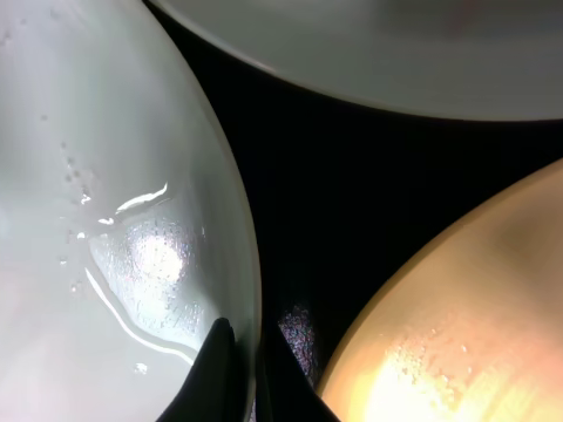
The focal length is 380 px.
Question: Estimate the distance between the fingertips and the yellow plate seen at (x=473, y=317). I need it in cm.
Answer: The separation between the fingertips and the yellow plate seen at (x=473, y=317) measures 5.9 centimetres.

